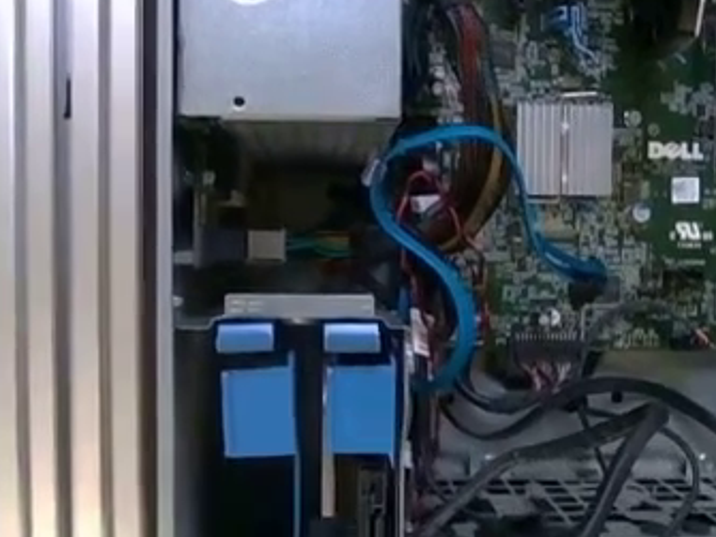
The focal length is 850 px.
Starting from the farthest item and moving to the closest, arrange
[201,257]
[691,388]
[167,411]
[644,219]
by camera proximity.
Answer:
[691,388]
[644,219]
[201,257]
[167,411]

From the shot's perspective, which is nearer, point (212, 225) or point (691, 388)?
point (212, 225)

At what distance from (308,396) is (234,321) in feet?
0.106

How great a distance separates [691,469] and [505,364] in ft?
0.356

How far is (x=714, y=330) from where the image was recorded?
399 mm

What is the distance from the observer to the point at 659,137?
0.392m

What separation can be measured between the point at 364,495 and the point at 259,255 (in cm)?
9.2

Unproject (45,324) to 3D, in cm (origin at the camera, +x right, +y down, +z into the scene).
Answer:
(-14.5, 2.6, 39.1)

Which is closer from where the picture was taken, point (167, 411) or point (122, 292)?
point (167, 411)

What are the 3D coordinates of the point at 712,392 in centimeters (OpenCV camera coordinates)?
(17.3, 6.1, 41.1)

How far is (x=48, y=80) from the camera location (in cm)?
39.1

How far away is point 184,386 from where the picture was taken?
0.251 m

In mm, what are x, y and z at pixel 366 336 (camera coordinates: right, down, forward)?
(2, 20, 247)

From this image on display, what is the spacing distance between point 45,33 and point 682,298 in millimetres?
320

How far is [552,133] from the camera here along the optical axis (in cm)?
38.1

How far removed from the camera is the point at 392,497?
0.258 meters

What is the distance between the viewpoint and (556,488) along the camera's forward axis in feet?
1.252

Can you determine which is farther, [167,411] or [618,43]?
[618,43]

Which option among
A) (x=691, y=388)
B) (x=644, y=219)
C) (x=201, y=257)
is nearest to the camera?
(x=201, y=257)

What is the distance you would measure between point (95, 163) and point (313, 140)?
0.154m

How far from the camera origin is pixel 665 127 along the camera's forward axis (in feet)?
1.286

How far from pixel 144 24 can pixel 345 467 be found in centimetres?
24.4

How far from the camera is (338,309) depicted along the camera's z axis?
250 millimetres
